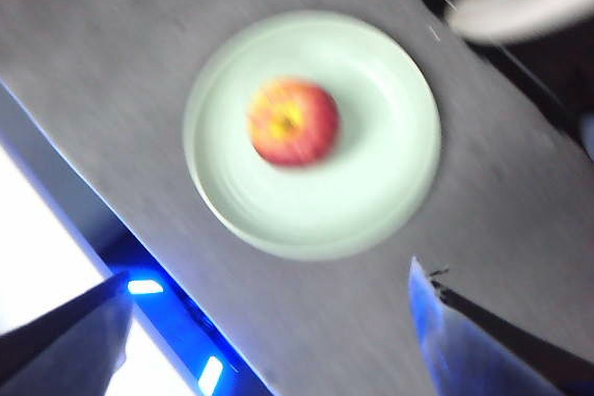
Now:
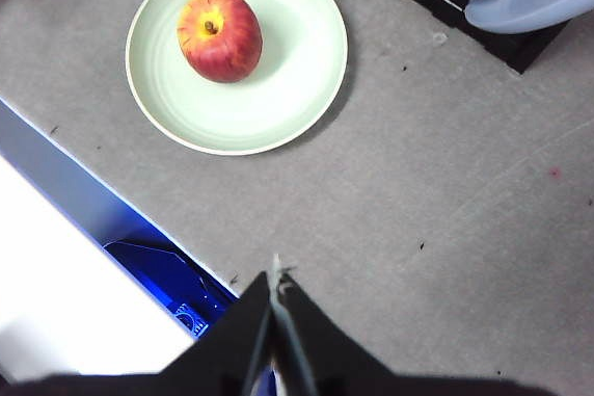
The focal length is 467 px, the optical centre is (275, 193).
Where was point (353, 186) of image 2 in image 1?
hidden
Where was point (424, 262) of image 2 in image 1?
out of view
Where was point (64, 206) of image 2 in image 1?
[108, 263]
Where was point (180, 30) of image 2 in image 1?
[251, 121]
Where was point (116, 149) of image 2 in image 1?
[166, 218]
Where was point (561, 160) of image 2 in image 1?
out of view
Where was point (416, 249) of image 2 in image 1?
hidden
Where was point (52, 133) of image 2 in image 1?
[101, 190]
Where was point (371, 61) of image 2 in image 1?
[458, 158]
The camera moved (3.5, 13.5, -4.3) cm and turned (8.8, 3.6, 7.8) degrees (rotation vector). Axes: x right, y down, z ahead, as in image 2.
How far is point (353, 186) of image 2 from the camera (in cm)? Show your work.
In image 1: hidden, so can't triangulate
Estimated depth ≈ 41.2 cm
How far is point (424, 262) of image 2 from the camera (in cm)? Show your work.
In image 1: out of view, so can't triangulate
Estimated depth ≈ 39.4 cm
